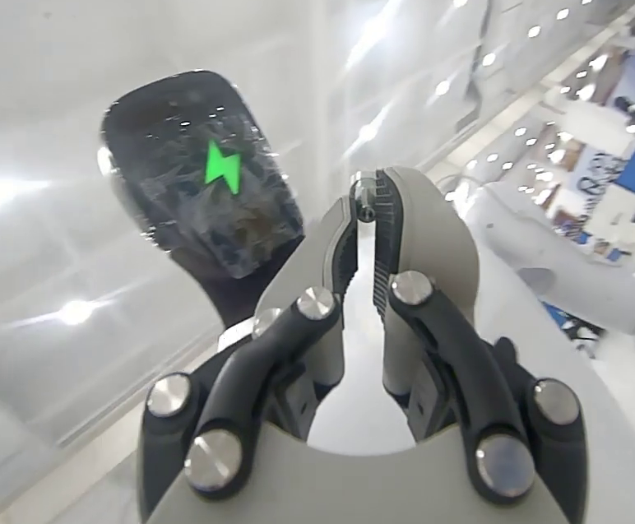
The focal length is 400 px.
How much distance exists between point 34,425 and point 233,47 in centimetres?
422.2

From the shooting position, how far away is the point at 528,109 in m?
6.180

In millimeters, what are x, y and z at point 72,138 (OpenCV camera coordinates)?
(-1834, -927, 2970)

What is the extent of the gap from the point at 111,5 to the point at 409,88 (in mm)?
3619

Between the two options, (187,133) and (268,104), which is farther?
(268,104)

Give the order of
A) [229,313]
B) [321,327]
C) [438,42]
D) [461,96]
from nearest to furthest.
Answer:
[321,327] < [229,313] < [438,42] < [461,96]

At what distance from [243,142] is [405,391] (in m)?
0.350

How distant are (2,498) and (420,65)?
6905 millimetres

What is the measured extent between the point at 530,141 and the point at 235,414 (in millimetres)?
7601

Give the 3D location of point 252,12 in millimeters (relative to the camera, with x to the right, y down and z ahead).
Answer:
(-550, -2156, 3158)

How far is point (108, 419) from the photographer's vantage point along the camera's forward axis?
4.704 m

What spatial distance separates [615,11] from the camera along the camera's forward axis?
6181 mm

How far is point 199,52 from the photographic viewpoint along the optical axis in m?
3.140

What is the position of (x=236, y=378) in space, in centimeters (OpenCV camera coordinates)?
(-1.4, 2.1, 7.7)

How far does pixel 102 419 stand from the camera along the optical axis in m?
4.780

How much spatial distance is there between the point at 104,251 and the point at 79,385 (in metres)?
1.609

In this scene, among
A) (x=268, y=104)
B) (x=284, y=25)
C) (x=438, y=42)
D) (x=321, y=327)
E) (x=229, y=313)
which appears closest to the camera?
(x=321, y=327)

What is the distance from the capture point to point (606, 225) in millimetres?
5042

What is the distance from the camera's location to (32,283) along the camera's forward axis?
345.7 centimetres

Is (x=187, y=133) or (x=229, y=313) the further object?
(x=229, y=313)

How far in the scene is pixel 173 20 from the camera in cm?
286.6

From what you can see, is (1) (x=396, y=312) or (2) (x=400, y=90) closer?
(1) (x=396, y=312)

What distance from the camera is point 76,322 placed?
12.832ft
